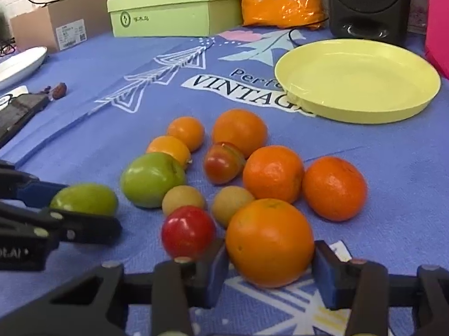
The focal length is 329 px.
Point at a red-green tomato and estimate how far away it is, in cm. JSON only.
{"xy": [223, 161], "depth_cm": 22.7}
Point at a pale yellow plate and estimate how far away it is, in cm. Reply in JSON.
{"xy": [358, 80], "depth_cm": 35.7}
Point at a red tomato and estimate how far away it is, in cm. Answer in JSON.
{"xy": [188, 231], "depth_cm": 16.5}
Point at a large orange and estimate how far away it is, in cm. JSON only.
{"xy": [269, 242], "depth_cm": 12.5}
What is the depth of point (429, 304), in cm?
6.8
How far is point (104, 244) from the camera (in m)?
0.18
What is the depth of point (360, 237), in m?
0.19
